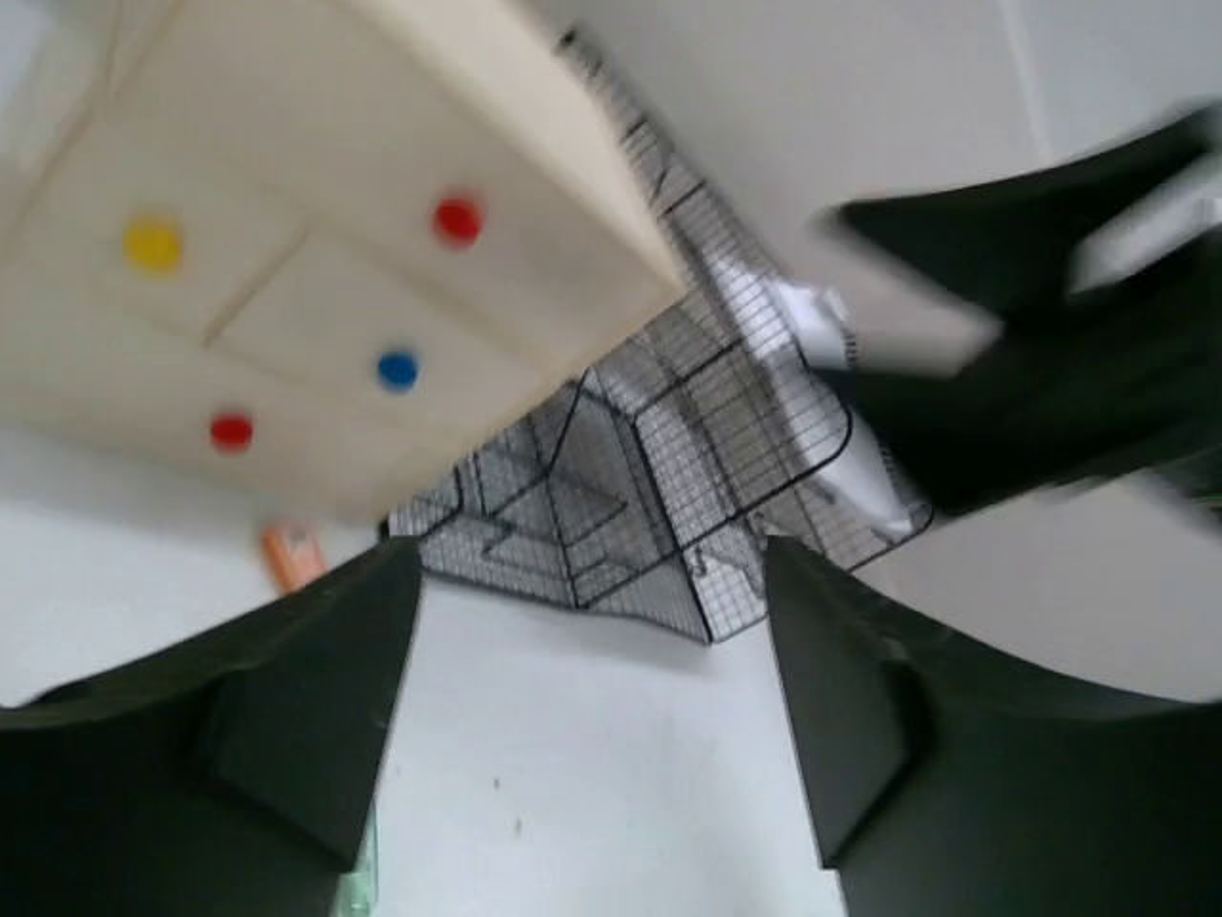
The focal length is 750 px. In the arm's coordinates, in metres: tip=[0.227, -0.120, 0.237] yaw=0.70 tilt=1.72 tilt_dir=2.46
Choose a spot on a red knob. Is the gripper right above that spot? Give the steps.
Red knob: pixel (461, 218)
Going straight down, the gripper lands at: (28, 900)
Error right in the image: about -0.040 m (measured in the arm's xy plane; from this camera angle, the point appears right of the landing spot)
Error up in the image: about 0.185 m
Image right, in the arm's axes = (cos(yaw), sin(yaw)) = (cos(0.70), sin(0.70)) = (0.765, 0.644)
Image up, in the arm's axes = (-sin(yaw), cos(yaw)) = (-0.644, 0.765)
Move = error right * image right + error up * image up = -0.040 * (0.765, 0.644) + 0.185 * (-0.644, 0.765) = (-0.150, 0.116) m
Goal = tip + move = (0.227, -0.120) + (-0.150, 0.116) = (0.077, -0.004) m
Length of the move = sqrt((-0.150)^2 + 0.116^2) = 0.190 m
Lined up (within 0.02 m)? 0.190 >= 0.02, so no
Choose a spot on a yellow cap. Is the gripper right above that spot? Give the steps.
Yellow cap: pixel (155, 237)
Going straight down, the gripper lands at: (28, 900)
Error right in the image: about -0.111 m (measured in the arm's xy plane; from this camera angle, the point appears right of the landing spot)
Error up in the image: about 0.157 m
Image right, in the arm's axes = (cos(yaw), sin(yaw)) = (cos(0.70), sin(0.70)) = (0.765, 0.644)
Image up, in the arm's axes = (-sin(yaw), cos(yaw)) = (-0.644, 0.765)
Move = error right * image right + error up * image up = -0.111 * (0.765, 0.644) + 0.157 * (-0.644, 0.765) = (-0.186, 0.049) m
Goal = tip + move = (0.227, -0.120) + (-0.186, 0.049) = (0.041, -0.071) m
Length of the move = sqrt((-0.186)^2 + 0.049^2) = 0.192 m
Lined up (within 0.02 m)? 0.192 >= 0.02, so no
